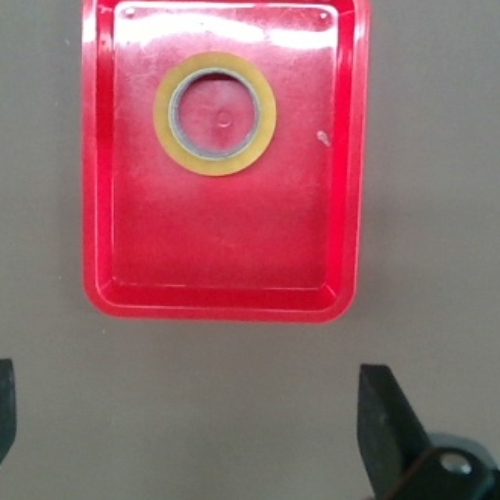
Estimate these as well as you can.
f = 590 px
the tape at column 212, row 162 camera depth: 53.8 centimeters
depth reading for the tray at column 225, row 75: 57.3 centimeters
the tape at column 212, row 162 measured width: 11.2 centimeters
